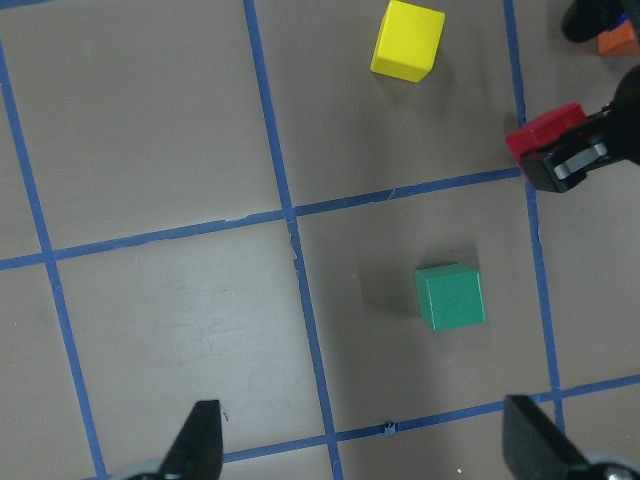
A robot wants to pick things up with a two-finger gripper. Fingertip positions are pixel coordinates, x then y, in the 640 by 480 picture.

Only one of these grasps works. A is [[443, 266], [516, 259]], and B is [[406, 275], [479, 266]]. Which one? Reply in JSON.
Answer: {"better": "B", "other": "finger_hits_object"}

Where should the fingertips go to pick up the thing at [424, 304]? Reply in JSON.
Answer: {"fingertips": [[410, 310], [481, 279]]}

